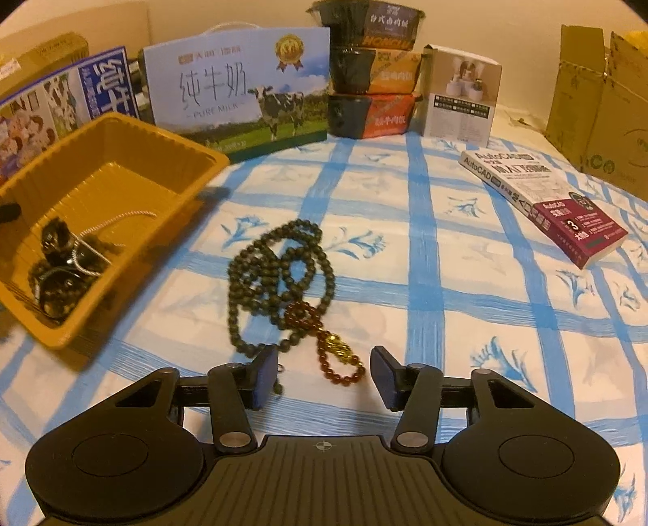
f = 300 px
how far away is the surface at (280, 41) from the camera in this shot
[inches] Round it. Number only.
12
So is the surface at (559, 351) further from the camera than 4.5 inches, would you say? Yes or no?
Yes
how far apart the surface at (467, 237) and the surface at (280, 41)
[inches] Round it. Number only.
14
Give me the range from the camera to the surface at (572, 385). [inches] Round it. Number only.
6
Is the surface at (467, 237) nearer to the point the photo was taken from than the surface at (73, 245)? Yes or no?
No
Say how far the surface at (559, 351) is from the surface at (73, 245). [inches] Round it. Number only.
17
